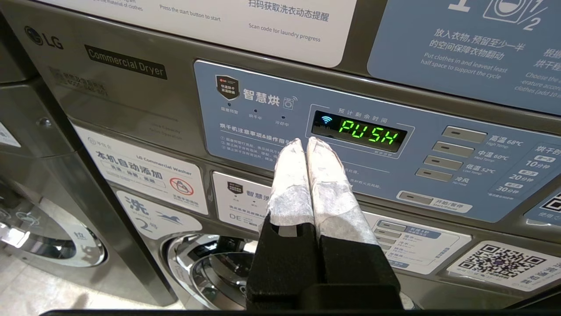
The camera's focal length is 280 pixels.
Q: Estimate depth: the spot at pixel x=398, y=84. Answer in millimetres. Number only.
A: 186
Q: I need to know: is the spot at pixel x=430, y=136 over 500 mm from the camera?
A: No
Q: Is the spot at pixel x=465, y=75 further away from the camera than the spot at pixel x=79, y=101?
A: No
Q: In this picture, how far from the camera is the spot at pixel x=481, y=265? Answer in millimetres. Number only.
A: 328
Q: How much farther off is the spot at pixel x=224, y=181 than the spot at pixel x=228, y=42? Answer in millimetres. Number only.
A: 124
